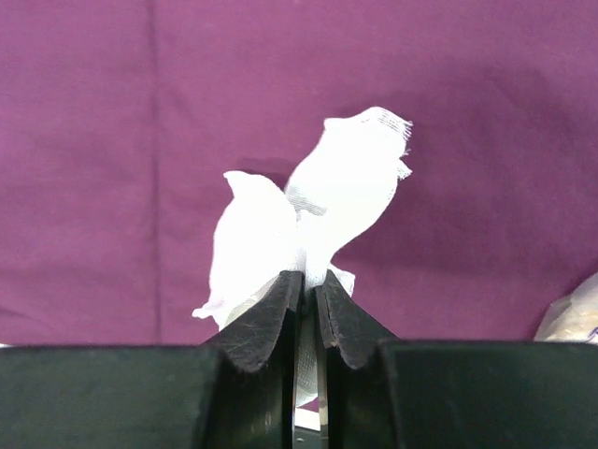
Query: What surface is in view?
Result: It is a flat surface covered with purple fabric.
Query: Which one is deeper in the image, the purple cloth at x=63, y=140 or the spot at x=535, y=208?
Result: The purple cloth at x=63, y=140
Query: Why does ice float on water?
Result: Ice floats because it is less dense than liquid water.
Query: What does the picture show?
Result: A dark two-fingered gripper is at a crumpled white cloth on purple fabric, with a pale, crinkled object partly visible at the right edge.
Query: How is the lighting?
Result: The light is fairly soft and even, and the white areas look very bright.
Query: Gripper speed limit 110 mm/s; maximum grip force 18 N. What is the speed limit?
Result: 110 mm/s
